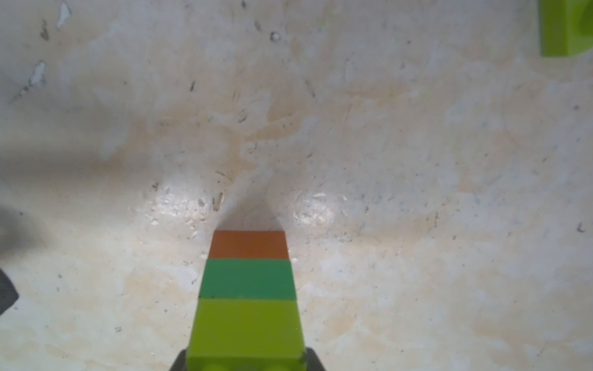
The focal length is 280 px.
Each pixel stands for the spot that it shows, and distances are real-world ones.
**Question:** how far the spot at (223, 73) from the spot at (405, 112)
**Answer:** ~61 mm.

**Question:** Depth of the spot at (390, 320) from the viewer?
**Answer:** ~144 mm.

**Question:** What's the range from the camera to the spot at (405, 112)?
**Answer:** ~103 mm.

